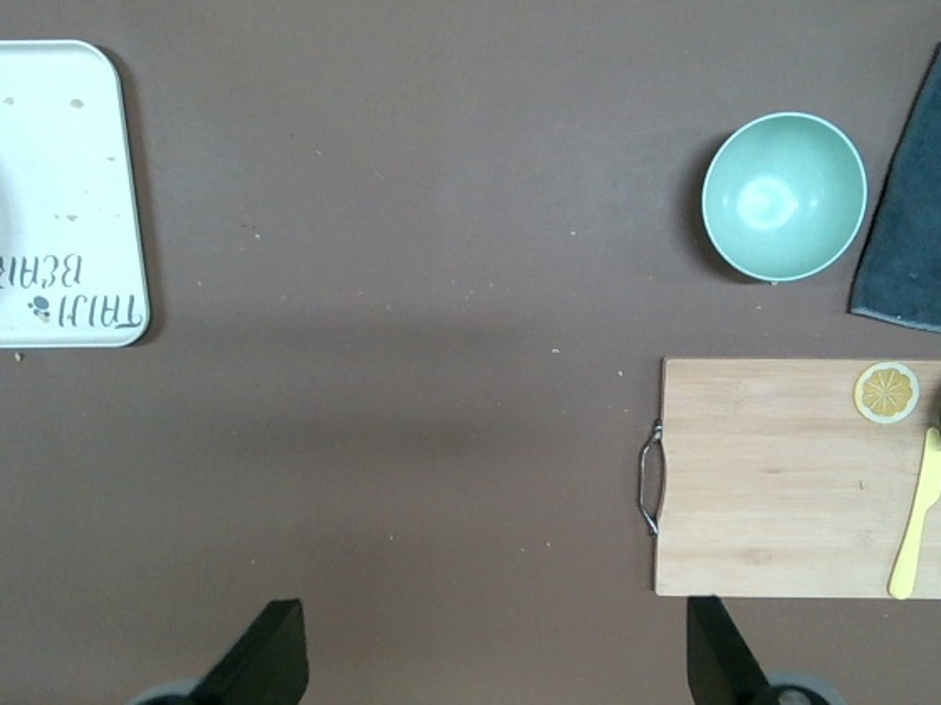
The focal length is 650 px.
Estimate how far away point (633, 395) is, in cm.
61.1
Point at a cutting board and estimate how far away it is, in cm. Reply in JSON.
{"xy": [789, 490], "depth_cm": 61.2}
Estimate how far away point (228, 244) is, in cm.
59.2
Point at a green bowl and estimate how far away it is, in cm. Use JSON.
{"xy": [784, 193], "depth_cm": 56.2}
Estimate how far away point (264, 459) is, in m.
0.63
